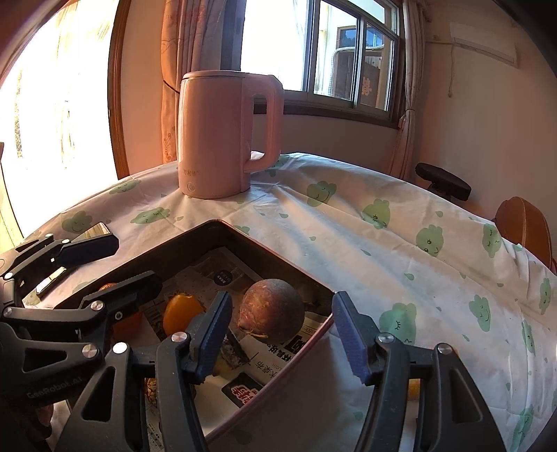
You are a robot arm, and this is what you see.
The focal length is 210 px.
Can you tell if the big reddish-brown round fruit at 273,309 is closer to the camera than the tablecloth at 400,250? yes
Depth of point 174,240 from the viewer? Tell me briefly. Somewhere near 17.8 centimetres.
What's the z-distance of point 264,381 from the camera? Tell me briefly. Roughly 12.6 centimetres from the viewpoint.
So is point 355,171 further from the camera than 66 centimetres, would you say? no
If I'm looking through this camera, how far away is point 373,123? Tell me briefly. Around 152.7 centimetres.
